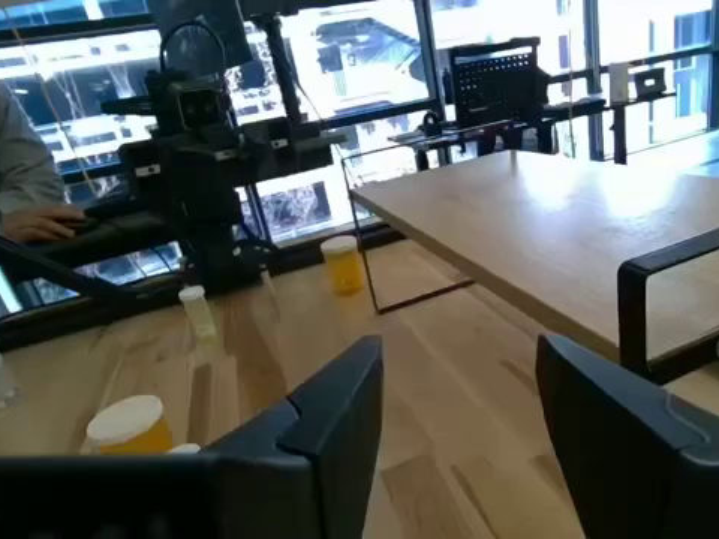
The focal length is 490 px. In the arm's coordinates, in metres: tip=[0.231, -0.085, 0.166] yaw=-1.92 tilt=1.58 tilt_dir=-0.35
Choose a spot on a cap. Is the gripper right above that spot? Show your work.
Cap: at (134, 413)
Where the gripper would land: below the image
Offset right in the image ≈ -0.226 m
Offset up in the image ≈ 0.180 m
Image right, in the arm's axes = (cos(yaw), sin(yaw)) = (cos(-1.92), sin(-1.92)) = (-0.342, -0.940)
Image up, in the arm's axes = (-sin(yaw), cos(yaw)) = (0.940, -0.342)
Move = offset right × image right + offset up × image up = -0.226 × (-0.342, -0.940) + 0.180 × (0.940, -0.342) = (0.246, 0.151) m
Goal = tip + move = (0.231, -0.085) + (0.246, 0.151) = (0.477, 0.066) m
Distance to move = √(0.246² + 0.151²) = 0.289 m
Lined up (within 0.02 m)? 0.289 ≥ 0.02, so no
